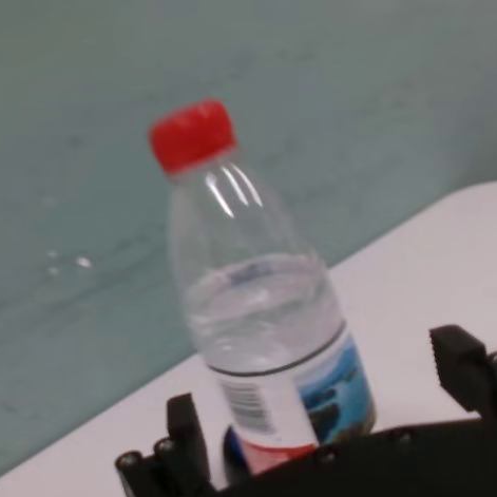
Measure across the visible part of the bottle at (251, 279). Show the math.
Physical size ≈ 5.9 cm
Endpoints: (182, 306), (317, 254)
Size in the image = √((317 − 182)² + (306 − 254)²) = 145 px
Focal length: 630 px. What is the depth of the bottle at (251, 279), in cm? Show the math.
Depth = focal length × physical size ÷ size in the image = 630 × 5.9 ÷ 145 = 25.6 cm
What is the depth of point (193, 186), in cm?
24.5
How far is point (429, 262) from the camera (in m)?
0.589
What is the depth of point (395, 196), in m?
0.691
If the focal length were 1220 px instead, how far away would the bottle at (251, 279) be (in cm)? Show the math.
Depth = focal length × physical size ÷ size in the image = 1220 × 5.9 ÷ 145 = 49.6 cm
